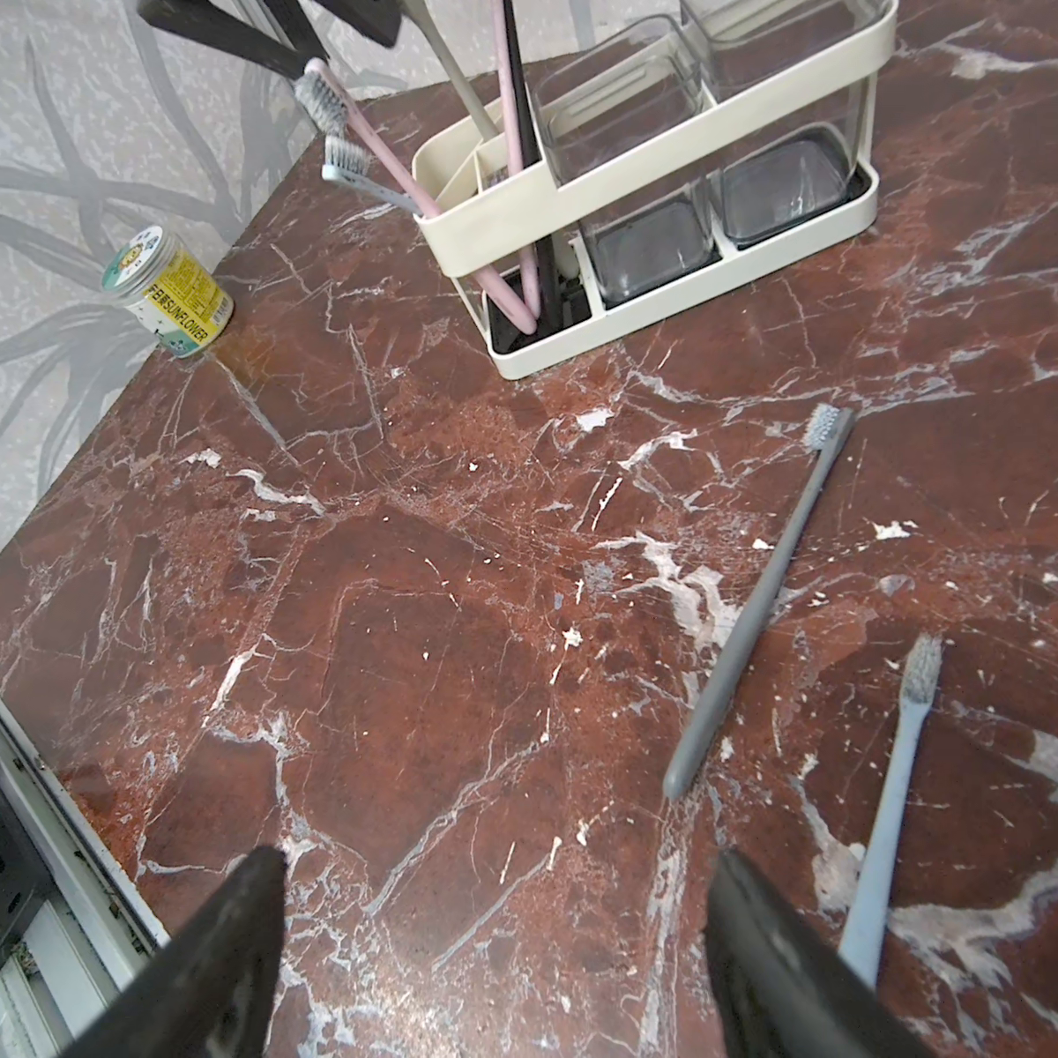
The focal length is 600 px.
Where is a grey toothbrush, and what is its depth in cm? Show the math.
Location: (830, 424)
Edge pixels: (671, 799), (837, 408)
Size in pixels = √((837 − 671)² + (799 − 408)²) = 425 px
Physical size ≈ 18.3 cm
Depth = focal length × physical size ÷ size in pixels = 600 × 18.3 ÷ 425 = 25.8 cm
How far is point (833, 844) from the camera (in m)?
0.212
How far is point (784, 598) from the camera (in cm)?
25.8
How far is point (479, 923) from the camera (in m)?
0.250
